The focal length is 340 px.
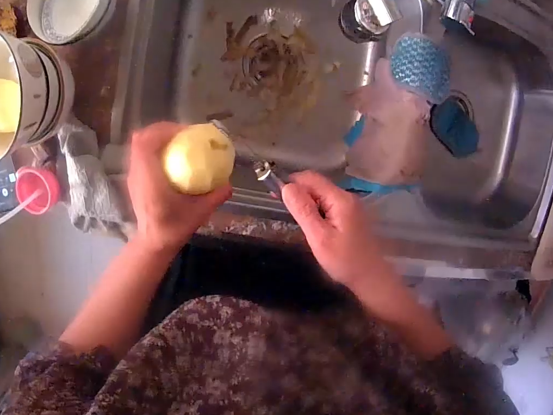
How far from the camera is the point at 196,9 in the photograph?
19.12 inches

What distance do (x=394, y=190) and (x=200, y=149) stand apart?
0.302 metres

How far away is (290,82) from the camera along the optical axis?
0.575 m

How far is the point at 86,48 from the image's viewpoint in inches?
14.05

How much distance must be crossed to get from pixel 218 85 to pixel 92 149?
0.274 metres

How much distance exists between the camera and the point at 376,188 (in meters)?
0.465

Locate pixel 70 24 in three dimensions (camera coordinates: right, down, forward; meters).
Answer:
(-0.241, -0.217, 0.300)

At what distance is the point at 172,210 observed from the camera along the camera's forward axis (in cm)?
28.8

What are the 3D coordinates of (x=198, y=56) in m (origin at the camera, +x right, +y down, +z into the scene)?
(-0.130, -0.263, 0.528)

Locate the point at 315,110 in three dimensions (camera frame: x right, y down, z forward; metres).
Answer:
(0.075, -0.173, 0.585)

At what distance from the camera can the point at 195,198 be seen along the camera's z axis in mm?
293

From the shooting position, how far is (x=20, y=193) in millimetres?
385

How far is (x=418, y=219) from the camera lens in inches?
18.90

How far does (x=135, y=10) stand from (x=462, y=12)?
0.418 m

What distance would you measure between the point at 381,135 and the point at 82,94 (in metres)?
0.430

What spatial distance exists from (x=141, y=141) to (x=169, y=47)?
13.03 inches

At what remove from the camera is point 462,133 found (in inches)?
24.20
